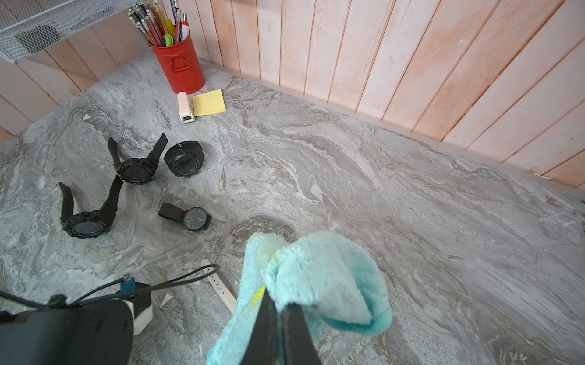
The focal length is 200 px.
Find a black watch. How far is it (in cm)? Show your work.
Location: (196, 218)
Edge pixels: (162, 203), (208, 225)
Size in the image = sqrt((208 - 162)^2 + (225 - 203)^2) = 51 px
Real size: about 8.6 cm
Distance from the camera = focal length * real size / size in the image = 200 * 8.6 / 51 = 33.7 cm
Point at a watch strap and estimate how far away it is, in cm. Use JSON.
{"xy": [169, 212], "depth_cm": 35.2}
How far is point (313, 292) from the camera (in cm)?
8.0
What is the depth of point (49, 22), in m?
0.443
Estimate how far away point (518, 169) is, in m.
0.410
